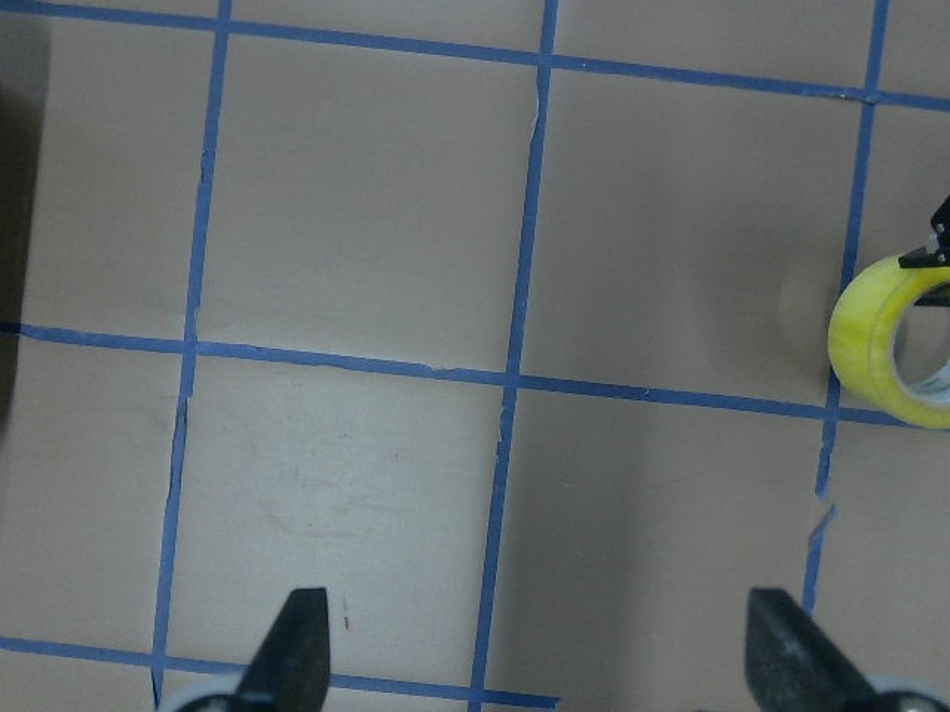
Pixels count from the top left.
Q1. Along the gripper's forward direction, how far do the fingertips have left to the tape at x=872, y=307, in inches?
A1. 11.5

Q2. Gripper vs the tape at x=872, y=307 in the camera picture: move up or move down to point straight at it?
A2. up

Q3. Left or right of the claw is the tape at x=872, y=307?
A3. right

